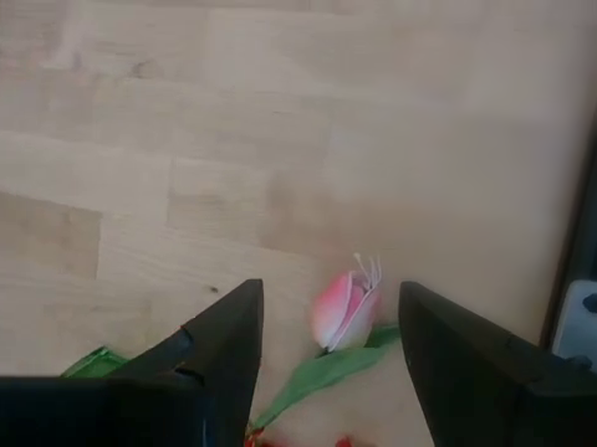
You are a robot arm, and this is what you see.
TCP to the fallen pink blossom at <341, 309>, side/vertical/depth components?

Right by 0.014 m, down by 0.062 m, forward by 0.089 m.

